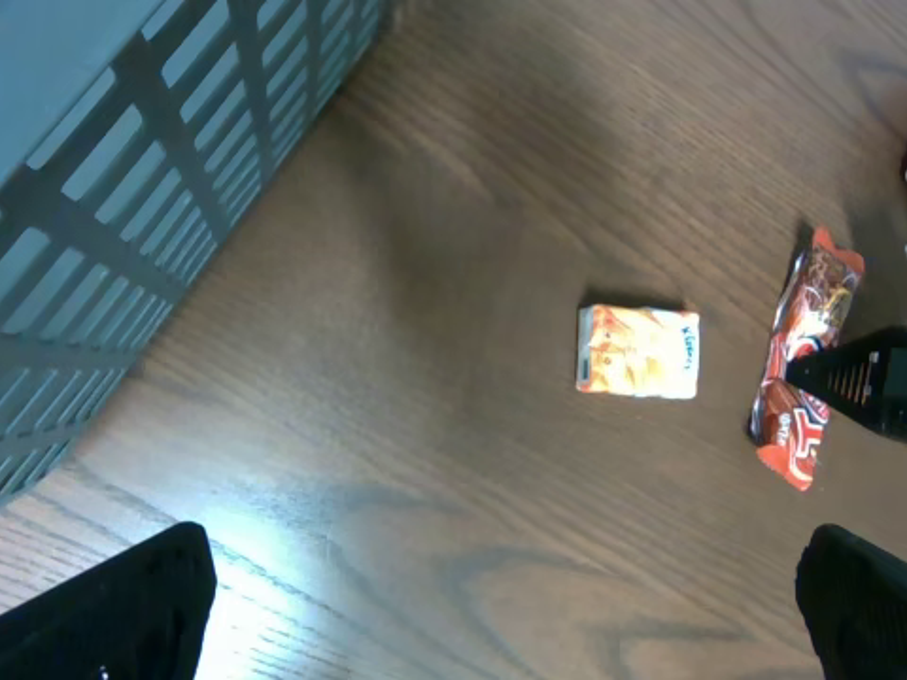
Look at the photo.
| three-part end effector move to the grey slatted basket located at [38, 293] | left: 13 cm / up: 1 cm / forward: 9 cm |
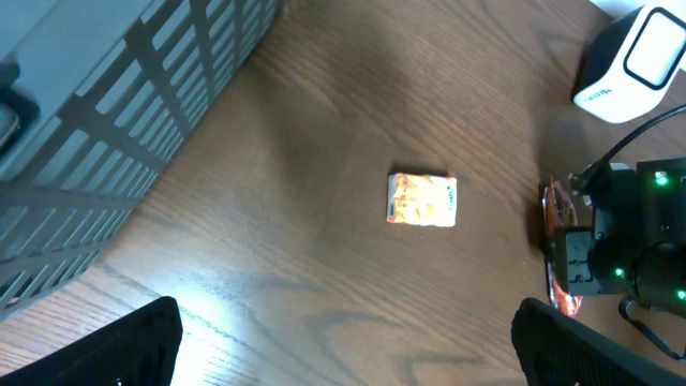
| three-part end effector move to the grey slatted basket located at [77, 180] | left: 14 cm / up: 0 cm / forward: 9 cm |
